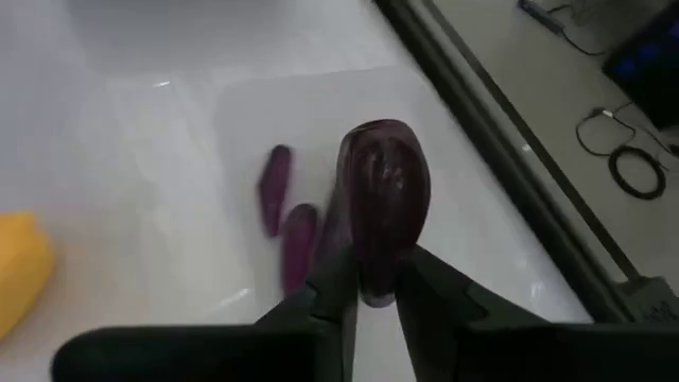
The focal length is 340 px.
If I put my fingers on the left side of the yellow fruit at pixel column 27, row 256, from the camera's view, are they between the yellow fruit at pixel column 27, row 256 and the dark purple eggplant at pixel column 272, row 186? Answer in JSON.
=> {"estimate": "no"}
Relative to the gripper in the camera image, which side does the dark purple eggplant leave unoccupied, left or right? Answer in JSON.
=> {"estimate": "right"}
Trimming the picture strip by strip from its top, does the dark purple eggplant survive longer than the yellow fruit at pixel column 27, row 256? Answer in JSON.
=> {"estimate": "no"}
